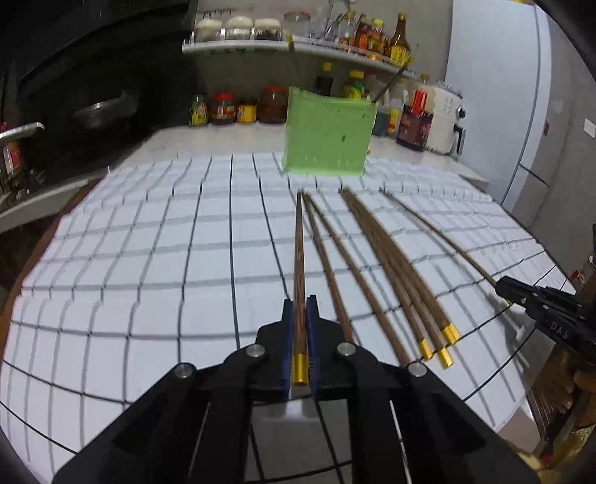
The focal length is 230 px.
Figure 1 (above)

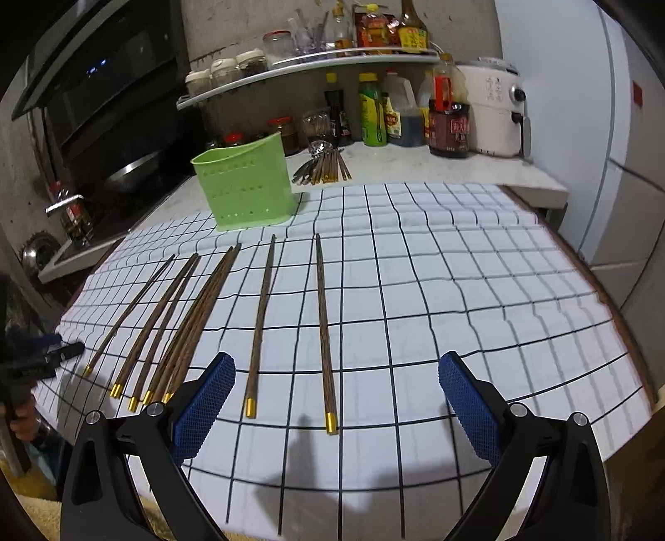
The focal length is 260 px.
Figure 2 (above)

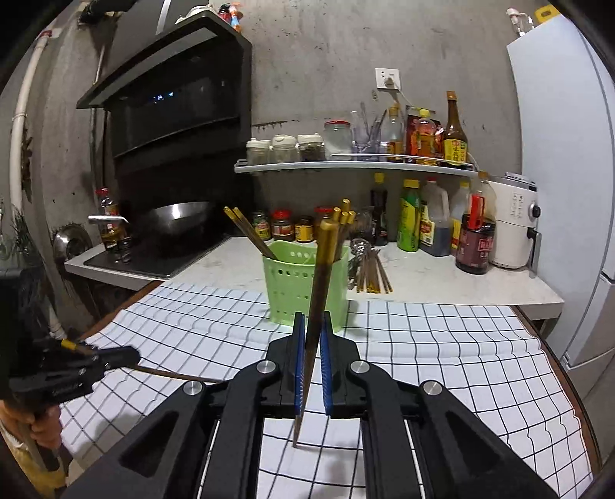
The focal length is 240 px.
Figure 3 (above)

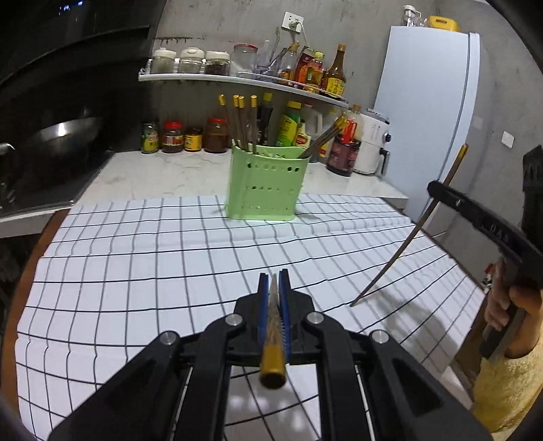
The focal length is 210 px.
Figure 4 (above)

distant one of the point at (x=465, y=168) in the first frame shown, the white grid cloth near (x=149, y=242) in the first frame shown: the point at (x=465, y=168) in the first frame shown
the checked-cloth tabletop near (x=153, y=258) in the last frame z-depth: 26 cm
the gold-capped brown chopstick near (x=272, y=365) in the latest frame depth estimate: 6 cm
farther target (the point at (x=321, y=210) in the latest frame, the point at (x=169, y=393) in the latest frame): the point at (x=321, y=210) in the latest frame
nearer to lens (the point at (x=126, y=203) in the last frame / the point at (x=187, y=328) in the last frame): the point at (x=187, y=328) in the last frame
